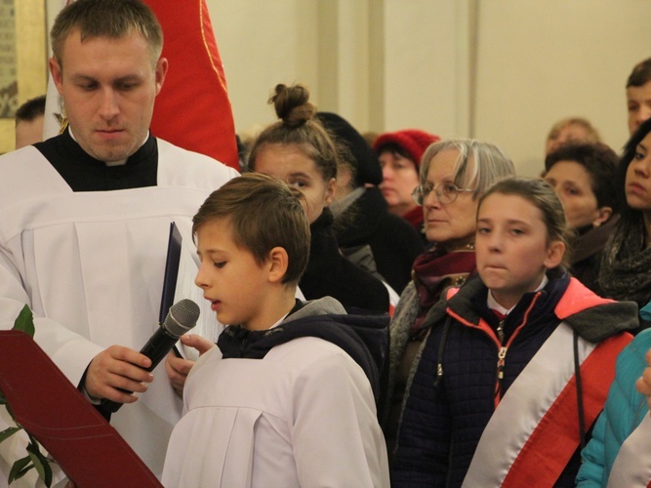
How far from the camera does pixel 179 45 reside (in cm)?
660

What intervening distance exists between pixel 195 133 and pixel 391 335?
99 centimetres

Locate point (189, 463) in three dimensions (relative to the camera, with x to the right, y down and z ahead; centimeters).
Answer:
(-31, 51, 448)

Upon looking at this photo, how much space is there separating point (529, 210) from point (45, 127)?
173cm

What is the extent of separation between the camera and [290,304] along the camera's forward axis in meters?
4.73

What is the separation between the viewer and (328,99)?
13.9 metres

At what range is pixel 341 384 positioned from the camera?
4.33 m

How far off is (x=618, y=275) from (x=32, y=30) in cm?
590

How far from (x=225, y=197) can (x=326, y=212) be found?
2.32 m

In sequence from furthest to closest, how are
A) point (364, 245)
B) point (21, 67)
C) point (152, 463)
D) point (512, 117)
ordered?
point (512, 117), point (21, 67), point (364, 245), point (152, 463)

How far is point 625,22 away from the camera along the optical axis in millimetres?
14516

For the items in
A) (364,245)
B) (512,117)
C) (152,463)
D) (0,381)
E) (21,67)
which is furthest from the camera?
(512,117)

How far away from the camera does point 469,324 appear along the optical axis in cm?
577

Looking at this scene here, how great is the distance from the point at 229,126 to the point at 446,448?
4.70ft

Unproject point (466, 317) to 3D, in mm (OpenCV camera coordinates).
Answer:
(422, 221, 5829)

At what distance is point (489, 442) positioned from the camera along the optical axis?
5.53 metres

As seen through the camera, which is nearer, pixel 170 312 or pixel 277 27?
pixel 170 312

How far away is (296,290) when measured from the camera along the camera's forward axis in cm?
509

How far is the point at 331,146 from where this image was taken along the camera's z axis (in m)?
7.15

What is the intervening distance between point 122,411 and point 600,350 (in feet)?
4.52

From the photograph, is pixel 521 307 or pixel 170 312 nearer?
pixel 170 312

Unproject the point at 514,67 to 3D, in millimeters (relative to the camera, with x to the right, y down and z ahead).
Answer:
(1416, -1317, 14519)
